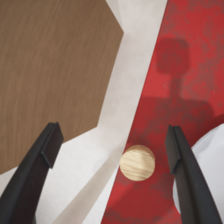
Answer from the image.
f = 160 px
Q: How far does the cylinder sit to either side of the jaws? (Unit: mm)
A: right: 24 mm
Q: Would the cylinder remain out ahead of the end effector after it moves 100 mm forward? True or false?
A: false
